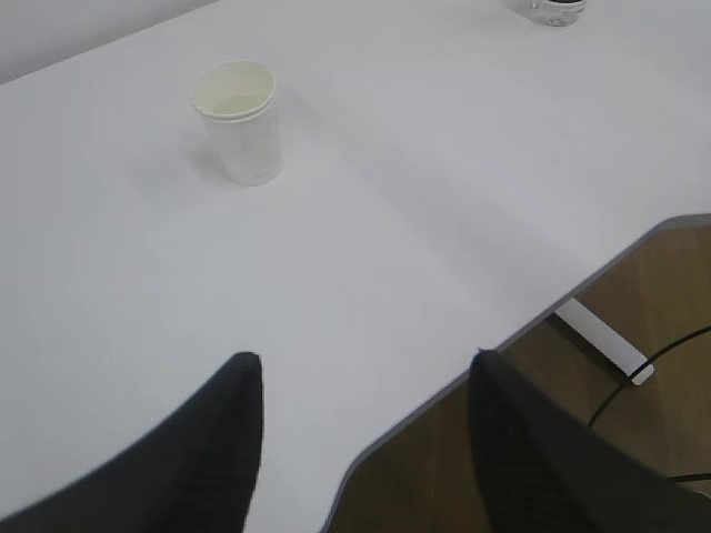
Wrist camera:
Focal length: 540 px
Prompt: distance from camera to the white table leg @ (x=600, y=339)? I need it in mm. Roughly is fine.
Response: 1081 millimetres

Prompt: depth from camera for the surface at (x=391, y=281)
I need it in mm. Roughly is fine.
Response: 420 millimetres

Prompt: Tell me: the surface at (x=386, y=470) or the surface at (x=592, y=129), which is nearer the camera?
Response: the surface at (x=592, y=129)

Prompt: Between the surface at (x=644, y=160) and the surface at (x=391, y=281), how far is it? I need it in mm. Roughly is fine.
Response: 254 millimetres

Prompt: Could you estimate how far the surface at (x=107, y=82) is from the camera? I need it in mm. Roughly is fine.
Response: 604 millimetres

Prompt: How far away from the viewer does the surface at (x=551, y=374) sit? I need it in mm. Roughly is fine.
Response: 1072 millimetres

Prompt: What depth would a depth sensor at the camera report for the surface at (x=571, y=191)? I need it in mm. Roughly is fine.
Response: 465 millimetres

